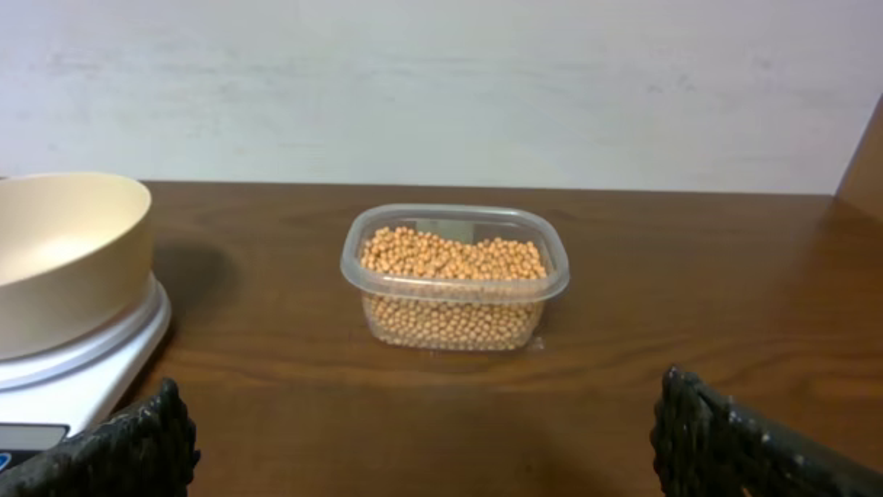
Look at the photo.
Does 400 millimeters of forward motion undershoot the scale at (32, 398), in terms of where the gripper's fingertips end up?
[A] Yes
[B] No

[B]

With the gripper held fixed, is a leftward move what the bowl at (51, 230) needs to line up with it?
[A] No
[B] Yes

[A]

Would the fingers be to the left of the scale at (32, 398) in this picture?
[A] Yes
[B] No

[B]

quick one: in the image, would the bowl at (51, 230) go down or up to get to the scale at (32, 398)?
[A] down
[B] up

[A]

